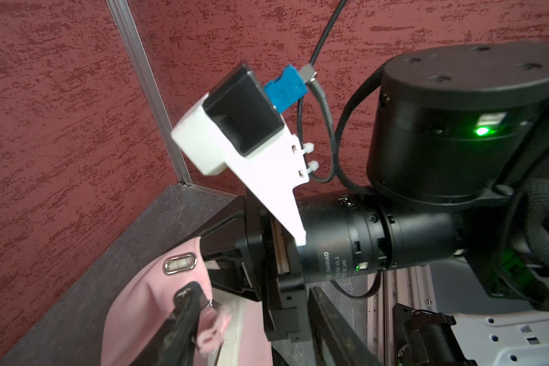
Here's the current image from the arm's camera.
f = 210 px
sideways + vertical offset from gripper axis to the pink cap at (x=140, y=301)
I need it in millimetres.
74 mm left, 37 mm down.
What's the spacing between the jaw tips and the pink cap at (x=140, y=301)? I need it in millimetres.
86 mm.
